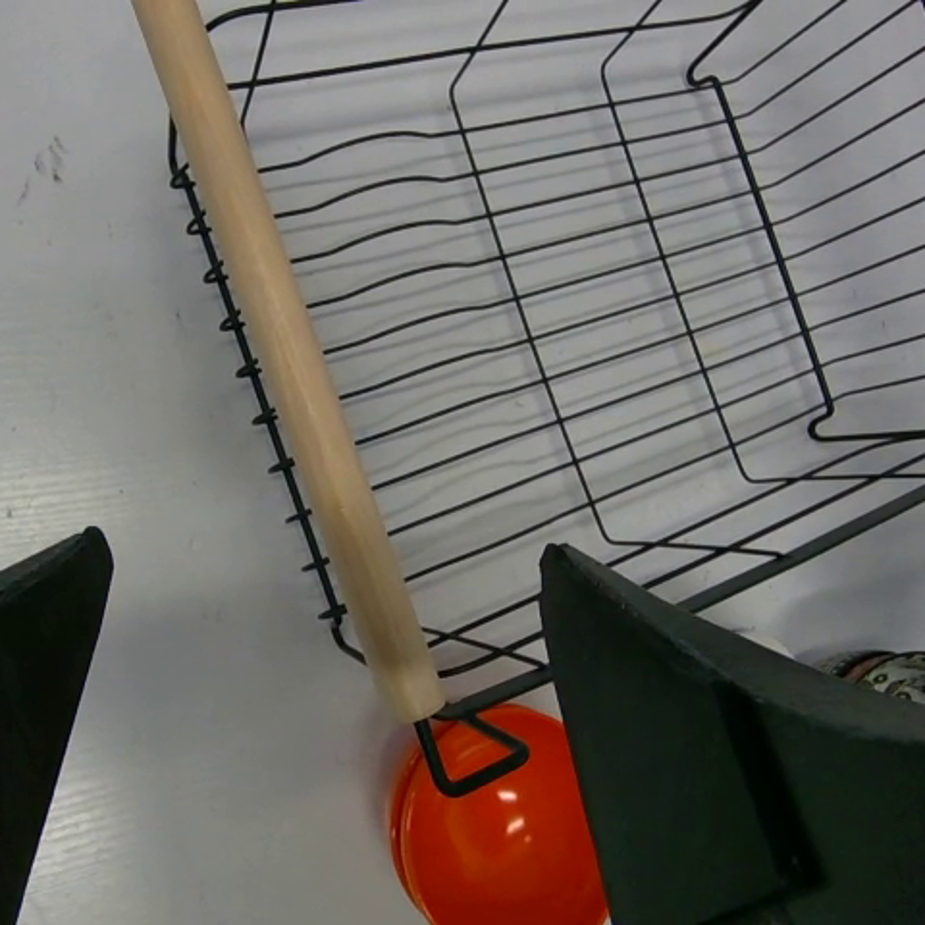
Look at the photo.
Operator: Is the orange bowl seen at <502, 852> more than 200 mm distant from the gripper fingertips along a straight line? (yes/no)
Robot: Yes.
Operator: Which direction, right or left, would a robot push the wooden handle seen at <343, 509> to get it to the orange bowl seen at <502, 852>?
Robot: Right.
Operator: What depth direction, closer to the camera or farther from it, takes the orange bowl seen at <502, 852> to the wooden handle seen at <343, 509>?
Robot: Closer.
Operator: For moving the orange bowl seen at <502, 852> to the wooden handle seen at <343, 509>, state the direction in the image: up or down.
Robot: Up.
